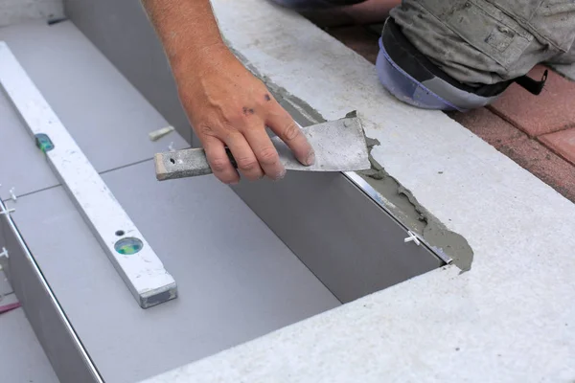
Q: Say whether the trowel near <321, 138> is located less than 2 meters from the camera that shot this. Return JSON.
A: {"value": true}
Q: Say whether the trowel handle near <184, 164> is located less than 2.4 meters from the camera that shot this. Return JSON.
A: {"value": true}
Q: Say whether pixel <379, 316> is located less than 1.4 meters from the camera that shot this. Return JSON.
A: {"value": true}
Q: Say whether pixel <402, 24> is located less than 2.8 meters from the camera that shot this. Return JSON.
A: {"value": true}
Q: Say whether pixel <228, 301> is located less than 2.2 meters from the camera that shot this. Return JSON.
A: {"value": true}
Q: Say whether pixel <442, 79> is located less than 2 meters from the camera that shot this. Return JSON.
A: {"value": true}
